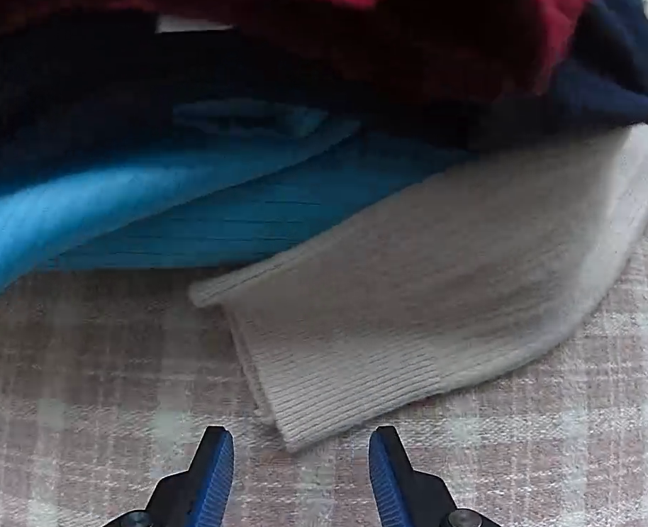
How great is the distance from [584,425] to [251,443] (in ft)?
0.431

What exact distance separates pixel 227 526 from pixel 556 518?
12.5 cm

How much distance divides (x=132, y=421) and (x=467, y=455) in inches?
4.79

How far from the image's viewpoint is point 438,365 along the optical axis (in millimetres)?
146

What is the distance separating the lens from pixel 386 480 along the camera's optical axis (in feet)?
0.294

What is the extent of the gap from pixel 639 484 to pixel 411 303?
13.4 cm

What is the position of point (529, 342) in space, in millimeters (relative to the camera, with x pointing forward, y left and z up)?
(151, -78, -28)

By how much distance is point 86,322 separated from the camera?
15.2 cm

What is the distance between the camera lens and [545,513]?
131 mm

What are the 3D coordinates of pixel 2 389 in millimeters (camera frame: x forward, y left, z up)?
(138, 133, -47)

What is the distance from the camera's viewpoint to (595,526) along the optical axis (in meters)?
0.127

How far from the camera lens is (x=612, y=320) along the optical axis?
0.534ft

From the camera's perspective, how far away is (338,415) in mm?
139

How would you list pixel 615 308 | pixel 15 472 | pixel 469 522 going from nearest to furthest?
pixel 469 522 < pixel 15 472 < pixel 615 308

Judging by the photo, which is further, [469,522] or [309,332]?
[309,332]

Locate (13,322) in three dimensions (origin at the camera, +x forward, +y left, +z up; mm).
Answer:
(150, 132, -21)

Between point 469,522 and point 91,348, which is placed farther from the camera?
point 91,348

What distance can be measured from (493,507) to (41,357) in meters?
0.184

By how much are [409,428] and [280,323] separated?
0.058 meters

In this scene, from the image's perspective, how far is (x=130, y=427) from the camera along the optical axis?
0.450 feet

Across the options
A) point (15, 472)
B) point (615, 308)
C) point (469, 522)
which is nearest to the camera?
point (469, 522)

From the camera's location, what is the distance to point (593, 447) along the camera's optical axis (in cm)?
14.1

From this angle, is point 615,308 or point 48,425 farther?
point 615,308
